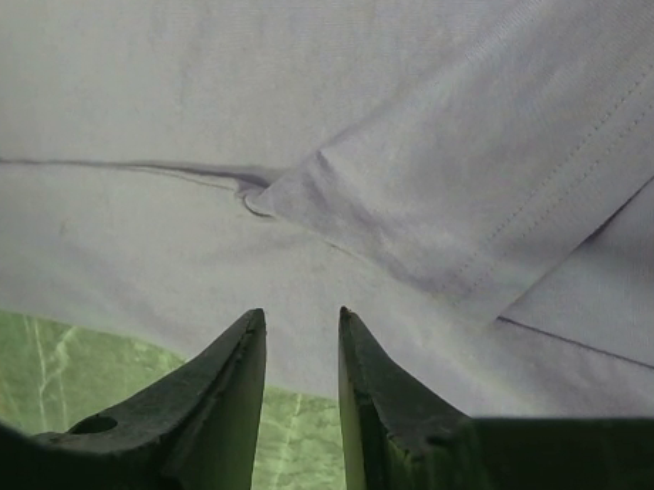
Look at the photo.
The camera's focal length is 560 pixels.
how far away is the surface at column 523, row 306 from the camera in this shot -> 7.4 inches
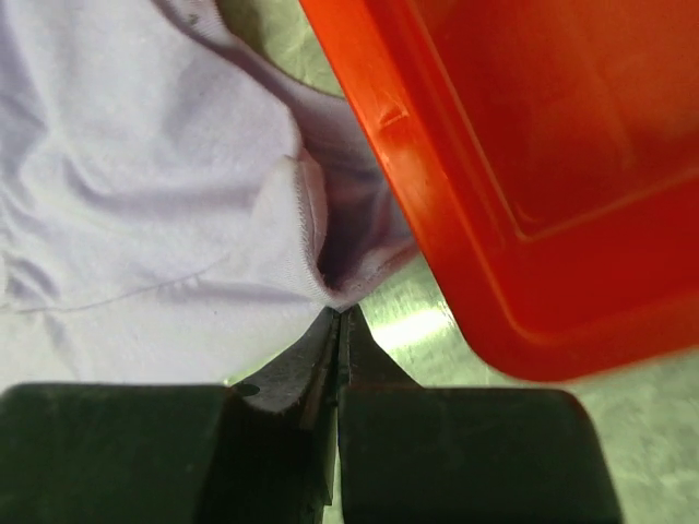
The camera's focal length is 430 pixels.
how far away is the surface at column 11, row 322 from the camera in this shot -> 10.5 inches
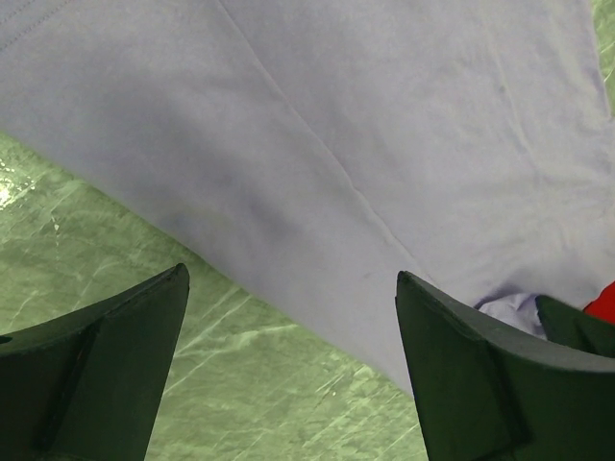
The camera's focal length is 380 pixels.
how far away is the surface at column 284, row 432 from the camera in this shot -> 13.0 inches
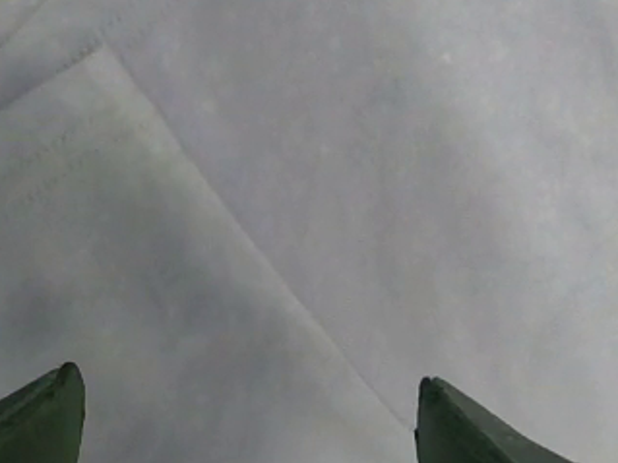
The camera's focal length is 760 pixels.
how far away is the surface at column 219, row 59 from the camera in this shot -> 7.6 inches
